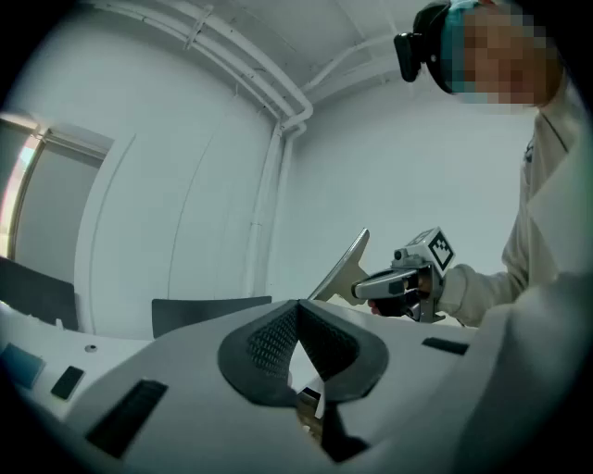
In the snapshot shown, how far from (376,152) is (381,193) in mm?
478

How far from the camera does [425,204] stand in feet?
2.764

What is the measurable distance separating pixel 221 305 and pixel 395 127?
2.219 m

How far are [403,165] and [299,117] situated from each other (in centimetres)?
113.7

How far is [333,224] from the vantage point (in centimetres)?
121.4

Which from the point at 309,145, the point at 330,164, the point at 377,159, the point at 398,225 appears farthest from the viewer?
the point at 309,145

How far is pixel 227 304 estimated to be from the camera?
800 mm

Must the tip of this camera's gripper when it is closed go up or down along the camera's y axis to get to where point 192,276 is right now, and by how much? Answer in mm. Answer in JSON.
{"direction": "down", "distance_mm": 206}

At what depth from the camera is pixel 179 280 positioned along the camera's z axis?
0.678 meters

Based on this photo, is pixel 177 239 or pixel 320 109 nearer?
pixel 177 239

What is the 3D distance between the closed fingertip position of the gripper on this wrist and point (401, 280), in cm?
16.1

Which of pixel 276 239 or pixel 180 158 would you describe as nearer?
pixel 180 158

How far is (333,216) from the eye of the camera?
1233 mm

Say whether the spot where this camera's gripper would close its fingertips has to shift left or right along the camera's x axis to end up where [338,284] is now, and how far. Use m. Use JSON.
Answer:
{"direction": "right", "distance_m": 0.060}

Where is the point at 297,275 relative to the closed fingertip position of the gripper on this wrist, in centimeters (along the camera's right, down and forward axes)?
(-0.1, 31.8, 114.9)

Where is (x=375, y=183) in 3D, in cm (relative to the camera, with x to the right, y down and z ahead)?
(68.9, -45.3, 109.5)

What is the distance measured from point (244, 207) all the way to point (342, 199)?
2.812 feet

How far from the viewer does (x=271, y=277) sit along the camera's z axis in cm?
112.0

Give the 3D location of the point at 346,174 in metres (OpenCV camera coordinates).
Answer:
(0.485, -0.592, 1.257)

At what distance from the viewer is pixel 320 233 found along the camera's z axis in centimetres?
125.4

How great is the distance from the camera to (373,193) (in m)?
1.086

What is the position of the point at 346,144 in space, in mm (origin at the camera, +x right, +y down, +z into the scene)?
(548, -996, 1336)

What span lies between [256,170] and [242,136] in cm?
34.1

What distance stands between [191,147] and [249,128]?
0.624 metres

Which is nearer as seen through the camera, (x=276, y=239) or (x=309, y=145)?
(x=276, y=239)

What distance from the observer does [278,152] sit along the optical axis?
4.657ft

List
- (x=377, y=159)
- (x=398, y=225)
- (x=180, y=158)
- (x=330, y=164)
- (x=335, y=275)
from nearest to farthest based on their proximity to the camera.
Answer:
(x=335, y=275)
(x=180, y=158)
(x=398, y=225)
(x=377, y=159)
(x=330, y=164)
